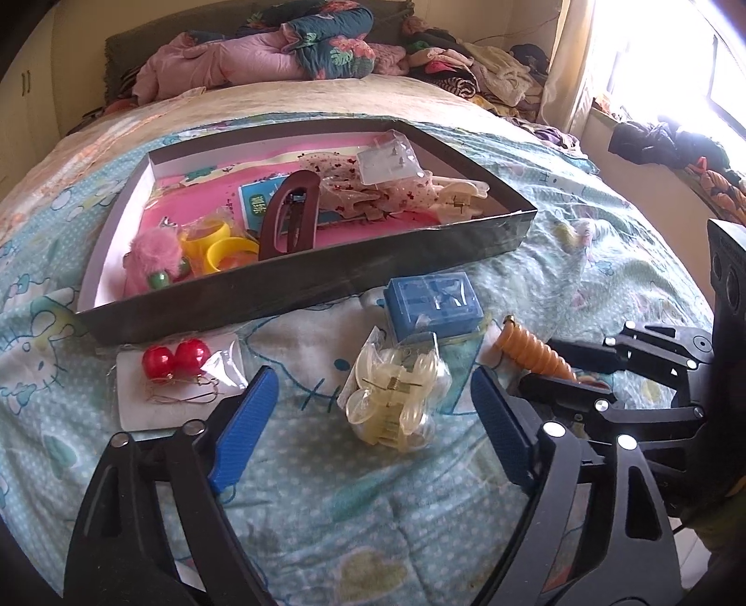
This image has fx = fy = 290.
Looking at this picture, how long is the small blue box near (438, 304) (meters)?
0.045 m

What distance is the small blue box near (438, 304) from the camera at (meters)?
0.130 m

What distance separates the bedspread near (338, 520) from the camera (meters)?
0.084 m

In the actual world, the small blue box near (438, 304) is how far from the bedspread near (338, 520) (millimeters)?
103 mm

